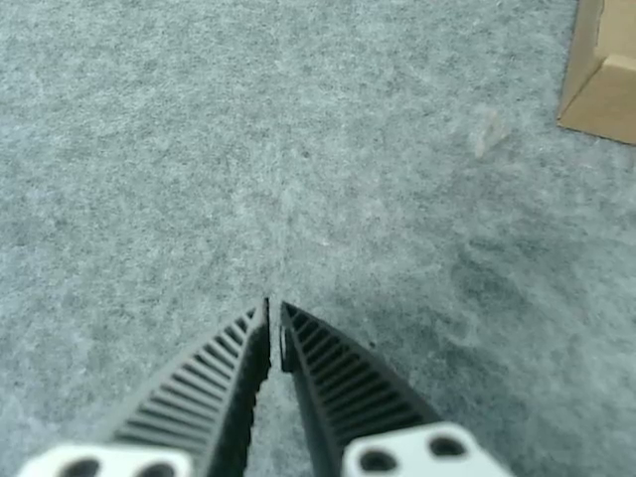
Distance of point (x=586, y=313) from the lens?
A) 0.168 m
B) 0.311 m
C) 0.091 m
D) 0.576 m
A) 0.168 m

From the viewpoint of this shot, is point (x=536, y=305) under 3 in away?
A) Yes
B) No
B) No

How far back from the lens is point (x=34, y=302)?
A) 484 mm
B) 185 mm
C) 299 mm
B) 185 mm

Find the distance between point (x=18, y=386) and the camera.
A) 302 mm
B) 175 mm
B) 175 mm

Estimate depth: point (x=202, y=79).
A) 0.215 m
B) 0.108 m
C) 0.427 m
A) 0.215 m

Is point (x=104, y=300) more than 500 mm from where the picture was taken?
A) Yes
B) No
B) No

